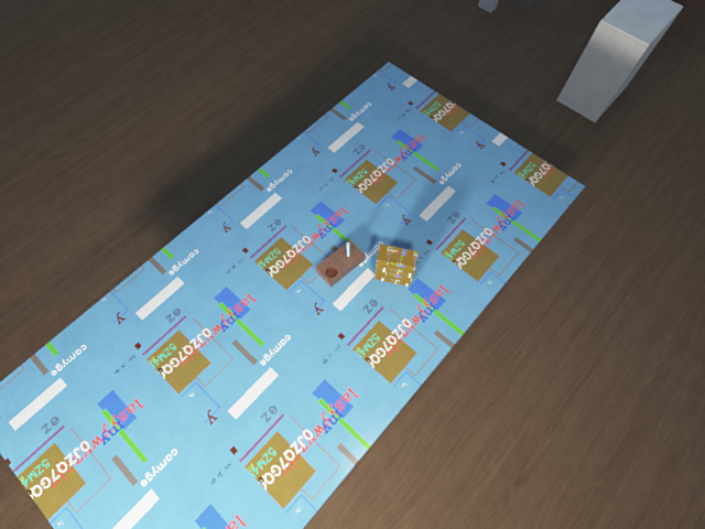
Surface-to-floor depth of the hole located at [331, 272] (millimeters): 29 millimetres
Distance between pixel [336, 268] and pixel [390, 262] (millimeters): 163 millimetres
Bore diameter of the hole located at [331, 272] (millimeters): 31 millimetres
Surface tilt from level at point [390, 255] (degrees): 0 deg
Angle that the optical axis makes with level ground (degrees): 65 deg
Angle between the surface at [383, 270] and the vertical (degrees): 0 deg
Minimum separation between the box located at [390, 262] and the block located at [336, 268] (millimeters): 36 millimetres
